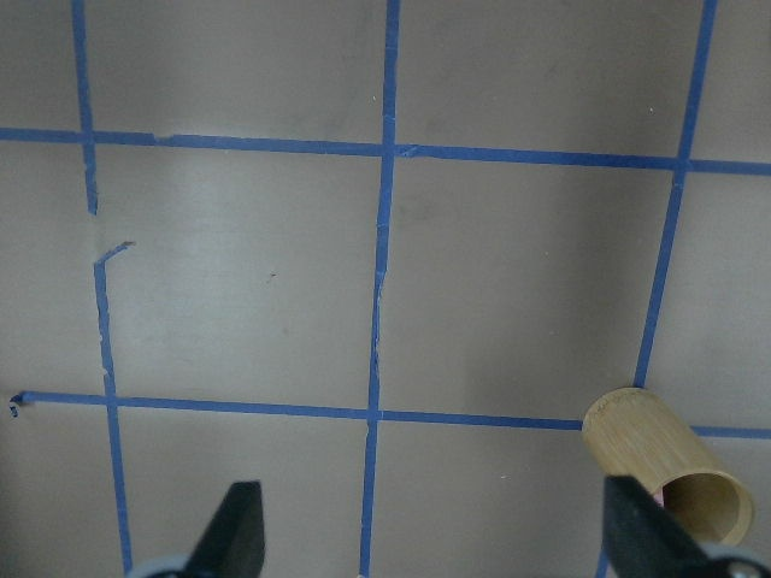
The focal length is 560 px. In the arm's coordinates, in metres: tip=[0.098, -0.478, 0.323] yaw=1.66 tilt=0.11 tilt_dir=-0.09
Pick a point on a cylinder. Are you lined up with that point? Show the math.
Cylinder: pixel (635, 438)
Spot straight below the gripper: (409, 272)
Offset right in the image ≈ 0.173 m
Offset up in the image ≈ -0.123 m
Image right, in the arm's axes = (cos(yaw), sin(yaw)) = (cos(1.66), sin(1.66)) = (-0.089, 0.996)
Image up, in the arm's axes = (-sin(yaw), cos(yaw)) = (-0.996, -0.089)
Move = offset right * image right + offset up * image up = 0.173 * (-0.089, 0.996) + (-0.123) * (-0.996, -0.089) = (0.107, 0.183) m
Goal = tip + move = (0.098, -0.478) + (0.107, 0.183) = (0.205, -0.295) m
Distance to move = sqrt(0.107^2 + 0.183^2) = 0.212 m
Lined up (within 0.02 m)? 0.212 >= 0.02, so no
